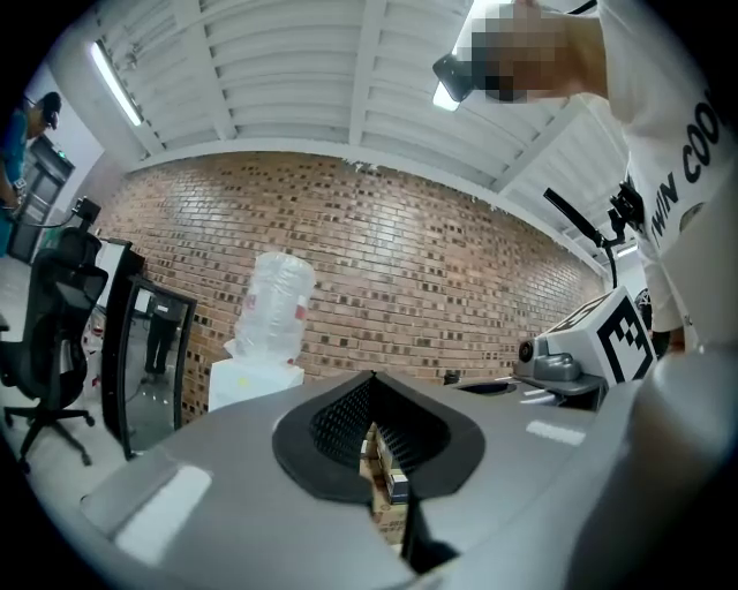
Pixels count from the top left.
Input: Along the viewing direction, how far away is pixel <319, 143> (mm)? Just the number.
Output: 1269
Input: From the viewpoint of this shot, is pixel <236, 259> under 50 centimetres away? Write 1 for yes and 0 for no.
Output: 0
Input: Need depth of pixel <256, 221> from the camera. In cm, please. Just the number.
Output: 100.7
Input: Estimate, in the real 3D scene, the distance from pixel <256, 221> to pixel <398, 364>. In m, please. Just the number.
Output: 1.294
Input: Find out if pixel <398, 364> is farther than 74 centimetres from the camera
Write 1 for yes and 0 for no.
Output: 1
